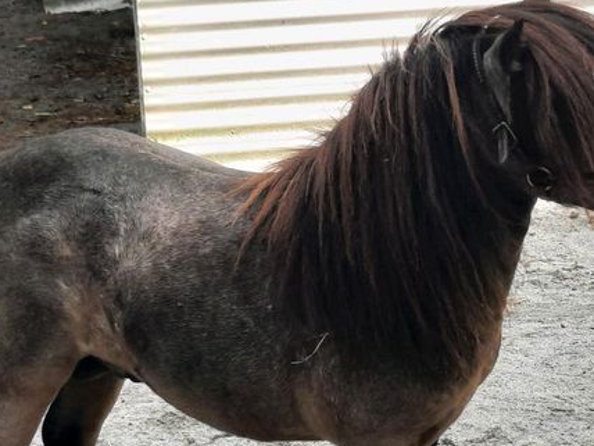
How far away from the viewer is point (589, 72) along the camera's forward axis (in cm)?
278

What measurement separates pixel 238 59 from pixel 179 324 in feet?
16.3

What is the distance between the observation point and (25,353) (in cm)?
347

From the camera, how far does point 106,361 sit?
11.4ft

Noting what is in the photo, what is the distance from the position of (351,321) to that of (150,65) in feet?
17.1

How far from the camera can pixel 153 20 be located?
8031 millimetres

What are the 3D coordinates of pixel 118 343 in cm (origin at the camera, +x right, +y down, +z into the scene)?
(-44, 30, 340)

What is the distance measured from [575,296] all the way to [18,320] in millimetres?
3212

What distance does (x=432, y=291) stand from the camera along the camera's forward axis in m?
3.01

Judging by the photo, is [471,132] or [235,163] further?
[235,163]

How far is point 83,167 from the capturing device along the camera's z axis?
11.5 ft

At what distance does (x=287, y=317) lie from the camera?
318 cm

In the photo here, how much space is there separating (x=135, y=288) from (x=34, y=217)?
33 centimetres

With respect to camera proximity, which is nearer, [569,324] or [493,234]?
[493,234]

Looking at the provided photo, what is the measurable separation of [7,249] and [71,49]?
828 cm

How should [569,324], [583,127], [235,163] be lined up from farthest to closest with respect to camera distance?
[235,163]
[569,324]
[583,127]

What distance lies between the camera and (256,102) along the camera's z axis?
817 centimetres

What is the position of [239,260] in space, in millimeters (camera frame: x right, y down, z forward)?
(-135, 88, 3247)

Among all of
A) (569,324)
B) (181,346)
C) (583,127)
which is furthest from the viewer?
(569,324)

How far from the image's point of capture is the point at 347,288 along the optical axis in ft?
10.1

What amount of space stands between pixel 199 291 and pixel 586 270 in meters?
3.45

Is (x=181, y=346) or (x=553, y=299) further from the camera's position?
(x=553, y=299)

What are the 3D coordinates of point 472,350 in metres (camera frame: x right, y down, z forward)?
(0.39, 0.29, 3.06)
